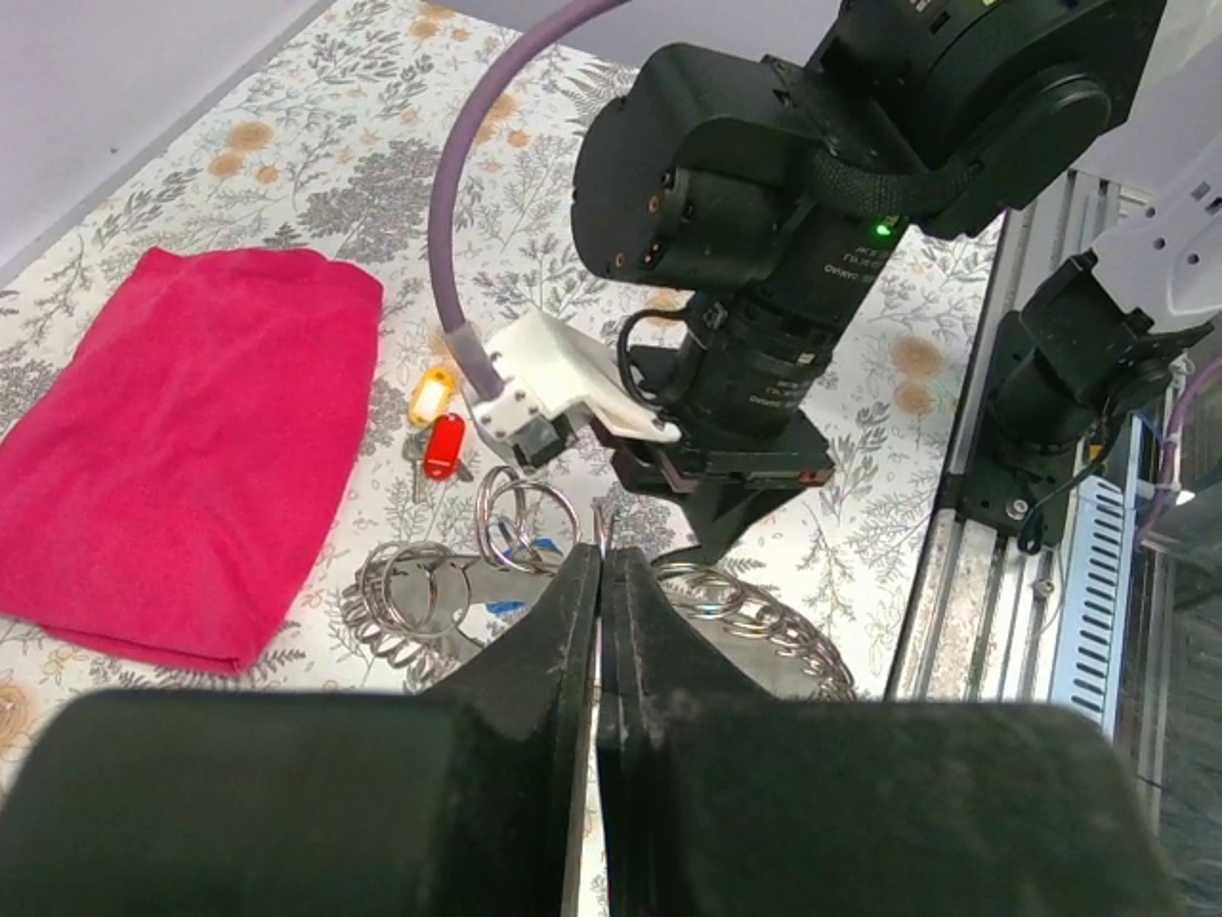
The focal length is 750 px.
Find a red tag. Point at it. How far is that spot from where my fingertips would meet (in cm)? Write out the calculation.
Where the fingertips would meet: at (596, 561), depth ≈ 14.9 cm
Red tag: at (440, 463), depth ≈ 50.0 cm
Forward = object depth - fingertip depth = 50.0 - 14.9 = 35.1 cm
Right of the fingertips ≈ -11.4 cm
Down from the fingertips ≈ -2.2 cm
Straight-line distance = sqrt(forward^2 + right^2 + down^2) = sqrt(35.1^2 + (-11.4)^2 + (-2.2)^2) = 37.0 cm
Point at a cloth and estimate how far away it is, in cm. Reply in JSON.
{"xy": [176, 472], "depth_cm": 47.7}
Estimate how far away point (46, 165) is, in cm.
59.3
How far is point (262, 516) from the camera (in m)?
0.467
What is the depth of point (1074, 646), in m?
0.469
